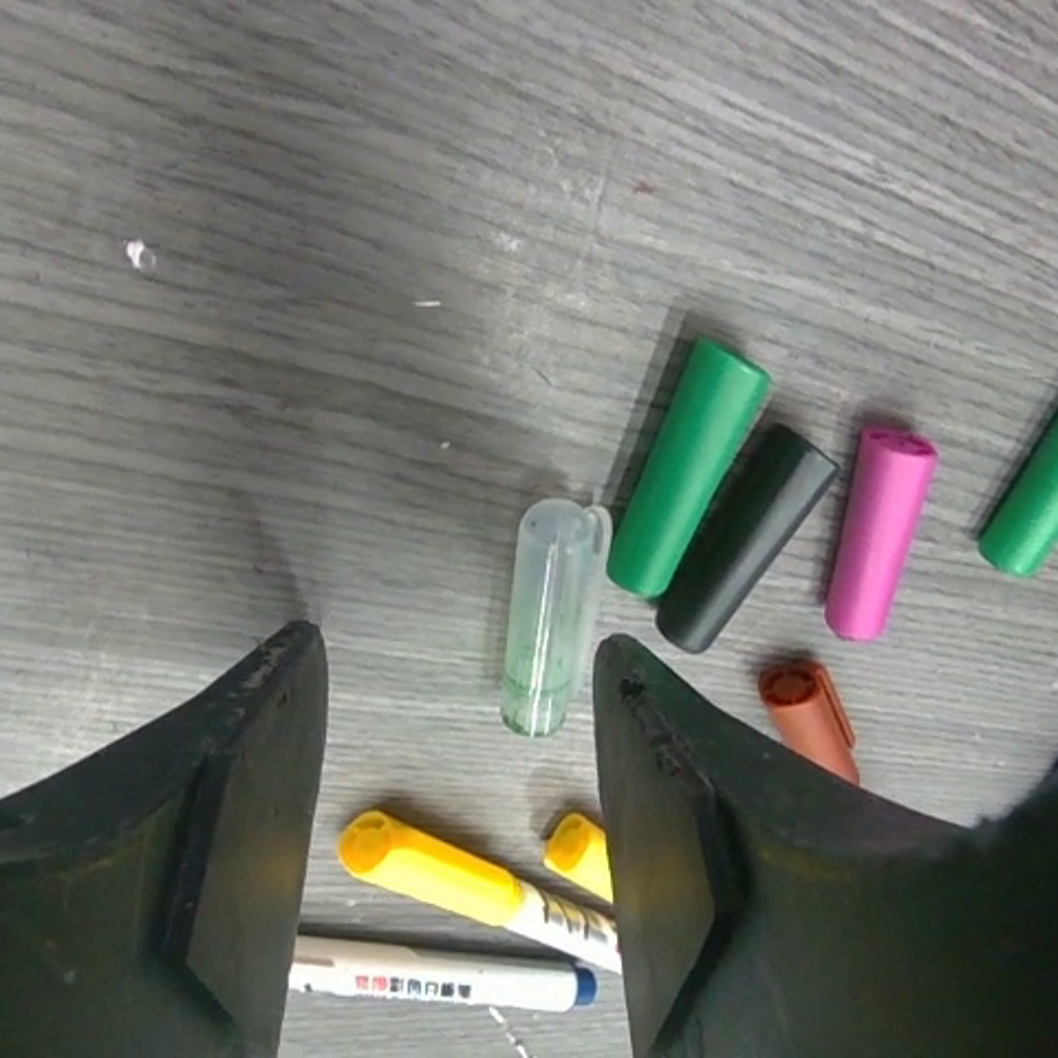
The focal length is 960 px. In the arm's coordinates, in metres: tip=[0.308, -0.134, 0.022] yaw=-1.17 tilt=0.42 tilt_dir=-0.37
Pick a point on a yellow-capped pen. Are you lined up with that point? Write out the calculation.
Yellow-capped pen: pixel (397, 858)
Going straight down, the gripper lands at: (440, 615)
Error right in the picture ≈ -0.011 m
Error up in the picture ≈ -0.047 m
Picture right, in the arm's axes = (cos(yaw), sin(yaw)) = (cos(-1.17), sin(-1.17)) = (0.390, -0.921)
Picture up, in the arm's axes = (-sin(yaw), cos(yaw)) = (0.921, 0.390)
Move = error right × picture right + error up × picture up = -0.011 × (0.390, -0.921) + (-0.047) × (0.921, 0.390) = (-0.048, -0.008) m
Target = tip + move = (0.308, -0.134) + (-0.048, -0.008) = (0.260, -0.142) m
Distance to move = √((-0.048)² + (-0.008)²) = 0.049 m
Lined up (within 0.02 m)? 0.049 ≥ 0.02, so no
